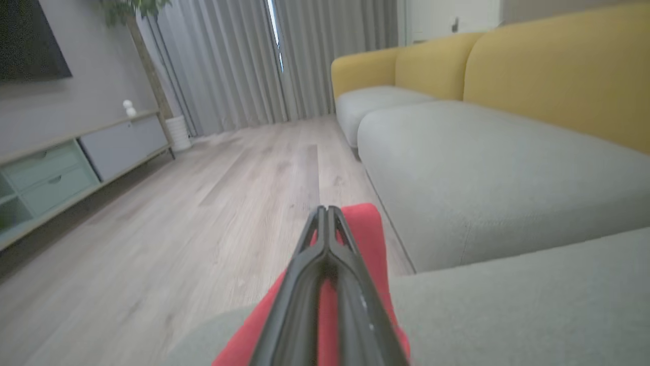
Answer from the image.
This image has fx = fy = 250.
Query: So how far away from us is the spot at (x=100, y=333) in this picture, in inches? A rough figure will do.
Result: Its depth is about 29 in.
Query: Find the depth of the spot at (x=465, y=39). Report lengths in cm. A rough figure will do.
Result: It's about 133 cm away.
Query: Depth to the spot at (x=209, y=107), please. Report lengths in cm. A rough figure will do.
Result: The depth is 325 cm.
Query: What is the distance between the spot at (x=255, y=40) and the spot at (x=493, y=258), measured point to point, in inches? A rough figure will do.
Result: Estimated: 134 in.
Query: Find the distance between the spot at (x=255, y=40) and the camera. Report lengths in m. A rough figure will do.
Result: 2.96 m.
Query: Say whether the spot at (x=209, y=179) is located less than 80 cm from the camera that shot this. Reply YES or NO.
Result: NO.
